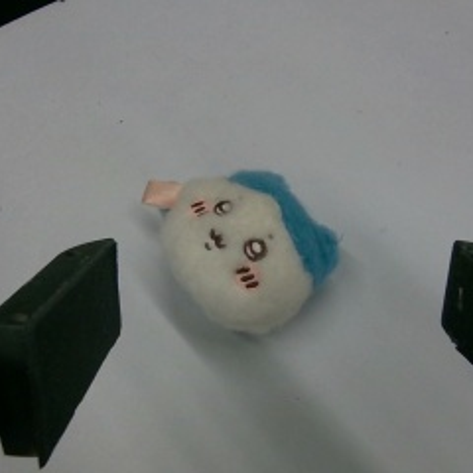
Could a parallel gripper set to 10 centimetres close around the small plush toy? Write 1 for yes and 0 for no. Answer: 1
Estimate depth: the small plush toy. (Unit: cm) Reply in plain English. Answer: Looks like 14.1 centimetres.
